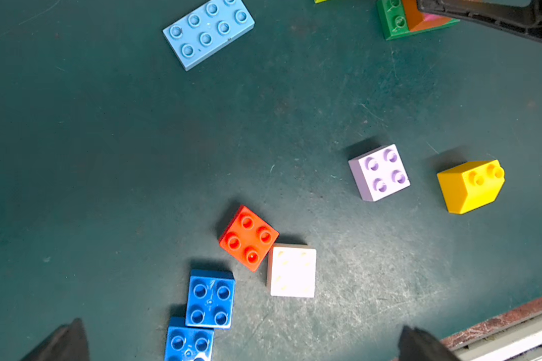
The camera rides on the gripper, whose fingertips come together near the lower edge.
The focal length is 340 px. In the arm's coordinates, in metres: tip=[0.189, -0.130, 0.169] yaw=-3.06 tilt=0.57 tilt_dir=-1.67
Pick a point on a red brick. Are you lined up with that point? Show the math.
Red brick: at (248, 238)
Going straight down, the gripper lands at: (219, 251)
Error right in the picture ≈ 0.020 m
Error up in the picture ≈ 0.010 m
Picture right, in the arm's axes = (cos(yaw), sin(yaw)) = (cos(-3.06), sin(-3.06)) = (-0.997, -0.082)
Picture up, in the arm's axes = (-sin(yaw), cos(yaw)) = (0.082, -0.997)
Move = error right × picture right + error up × picture up = 0.020 × (-0.997, -0.082) + 0.010 × (0.082, -0.997) = (-0.019, -0.012) m
Goal = tip + move = (0.189, -0.130) + (-0.019, -0.012) = (0.170, -0.142) m
Distance to move = √((-0.019)² + (-0.012)²) = 0.022 m
Lined up (within 0.02 m)? 0.022 ≥ 0.02, so no
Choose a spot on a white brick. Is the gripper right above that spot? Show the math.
White brick: at (291, 271)
Going straight down, the gripper lands at: (219, 251)
Error right in the picture ≈ 0.050 m
Error up in the picture ≈ -0.011 m
Picture right, in the arm's axes = (cos(yaw), sin(yaw)) = (cos(-3.06), sin(-3.06)) = (-0.997, -0.082)
Picture up, in the arm's axes = (-sin(yaw), cos(yaw)) = (0.082, -0.997)
Move = error right × picture right + error up × picture up = 0.050 × (-0.997, -0.082) + (-0.011) × (0.082, -0.997) = (-0.051, 0.007) m
Goal = tip + move = (0.189, -0.130) + (-0.051, 0.007) = (0.138, -0.123) m
Distance to move = √((-0.051)² + 0.007²) = 0.051 m
Lined up (within 0.02 m)? 0.051 ≥ 0.02, so no
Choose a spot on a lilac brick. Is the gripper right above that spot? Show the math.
Lilac brick: at (378, 172)
Going straight down, the gripper lands at: (219, 251)
Error right in the picture ≈ 0.116 m
Error up in the picture ≈ 0.053 m
Picture right, in the arm's axes = (cos(yaw), sin(yaw)) = (cos(-3.06), sin(-3.06)) = (-0.997, -0.082)
Picture up, in the arm's axes = (-sin(yaw), cos(yaw)) = (0.082, -0.997)
Move = error right × picture right + error up × picture up = 0.116 × (-0.997, -0.082) + 0.053 × (0.082, -0.997) = (-0.111, -0.062) m
Goal = tip + move = (0.189, -0.130) + (-0.111, -0.062) = (0.078, -0.192) m
Distance to move = √((-0.111)² + (-0.062)²) = 0.127 m
Lined up (within 0.02 m)? 0.127 ≥ 0.02, so no
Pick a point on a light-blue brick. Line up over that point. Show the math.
Light-blue brick: at (208, 28)
Going straight down, the gripper lands at: (219, 251)
Error right in the picture ≈ -0.008 m
Error up in the picture ≈ 0.155 m
Picture right, in the arm's axes = (cos(yaw), sin(yaw)) = (cos(-3.06), sin(-3.06)) = (-0.997, -0.082)
Picture up, in the arm's axes = (-sin(yaw), cos(yaw)) = (0.082, -0.997)
Move = error right × picture right + error up × picture up = -0.008 × (-0.997, -0.082) + 0.155 × (0.082, -0.997) = (0.021, -0.154) m
Goal = tip + move = (0.189, -0.130) + (0.021, -0.154) = (0.210, -0.284) m
Distance to move = √(0.021² + (-0.154)²) = 0.155 m
Lined up to begin with (within 0.02 m)? 0.155 ≥ 0.02, so no
